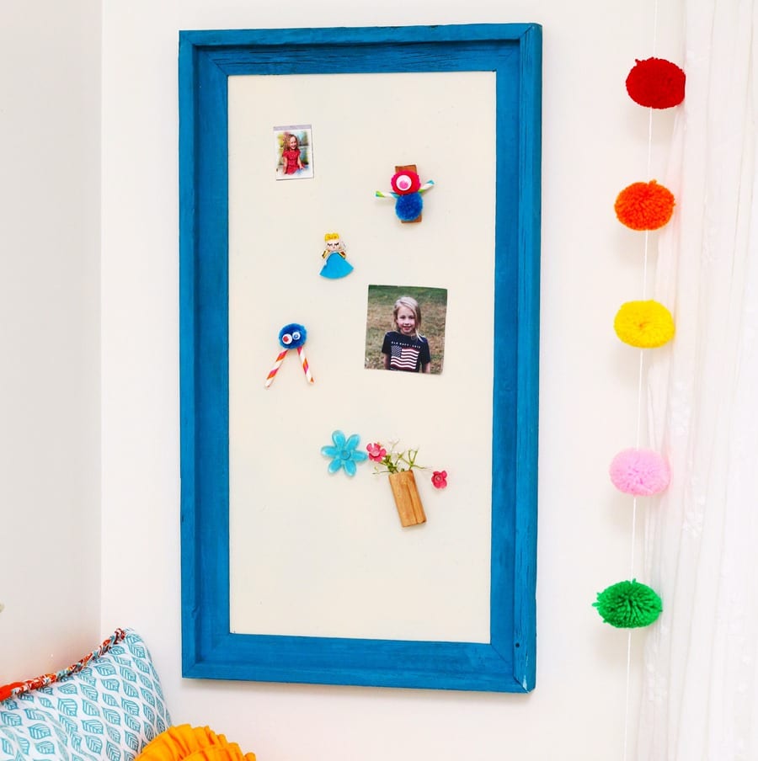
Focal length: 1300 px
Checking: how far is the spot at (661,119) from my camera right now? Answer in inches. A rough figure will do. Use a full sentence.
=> The depth of the spot at (661,119) is 67 inches.
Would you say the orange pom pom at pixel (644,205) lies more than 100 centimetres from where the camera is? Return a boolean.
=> true
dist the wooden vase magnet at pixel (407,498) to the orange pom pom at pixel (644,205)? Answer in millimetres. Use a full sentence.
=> The straight-line distance between the wooden vase magnet at pixel (407,498) and the orange pom pom at pixel (644,205) is 484 millimetres.
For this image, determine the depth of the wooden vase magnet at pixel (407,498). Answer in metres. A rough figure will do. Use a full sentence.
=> In camera coordinates, the wooden vase magnet at pixel (407,498) has a depth of 1.72 metres.
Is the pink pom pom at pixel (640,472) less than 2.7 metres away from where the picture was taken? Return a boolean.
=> true
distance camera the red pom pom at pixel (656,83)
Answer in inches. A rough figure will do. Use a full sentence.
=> The red pom pom at pixel (656,83) lies at roughly 64 inches from the camera.
